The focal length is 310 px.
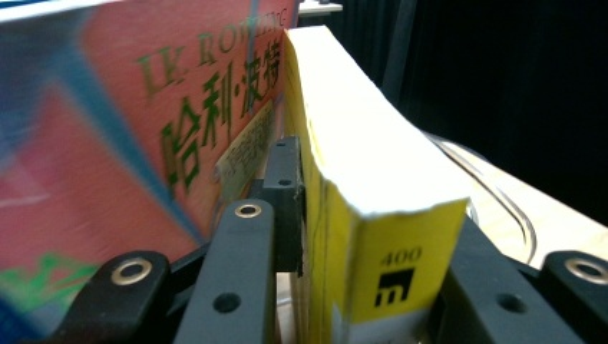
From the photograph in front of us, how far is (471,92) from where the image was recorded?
3.914 ft

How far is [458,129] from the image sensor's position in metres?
1.30

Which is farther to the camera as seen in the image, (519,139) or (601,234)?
(519,139)

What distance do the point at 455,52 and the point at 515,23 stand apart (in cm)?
23.0

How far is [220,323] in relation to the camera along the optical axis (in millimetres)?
48

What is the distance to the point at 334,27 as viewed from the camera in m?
2.16

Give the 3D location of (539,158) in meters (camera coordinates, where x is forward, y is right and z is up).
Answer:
(1.031, 0.790, 0.047)

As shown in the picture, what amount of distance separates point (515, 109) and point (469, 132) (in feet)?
0.70

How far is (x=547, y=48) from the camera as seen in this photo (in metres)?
0.92

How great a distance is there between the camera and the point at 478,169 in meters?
0.44

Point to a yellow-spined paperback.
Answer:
(380,215)

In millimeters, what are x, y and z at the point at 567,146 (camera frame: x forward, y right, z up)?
(949, 811, 78)

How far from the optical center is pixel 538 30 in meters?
0.93

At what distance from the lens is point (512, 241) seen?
0.33 metres

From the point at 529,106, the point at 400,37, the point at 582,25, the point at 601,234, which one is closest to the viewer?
the point at 601,234

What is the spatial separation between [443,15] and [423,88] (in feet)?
0.92

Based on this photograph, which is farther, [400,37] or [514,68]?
[400,37]

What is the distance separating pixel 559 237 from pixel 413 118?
3.664ft
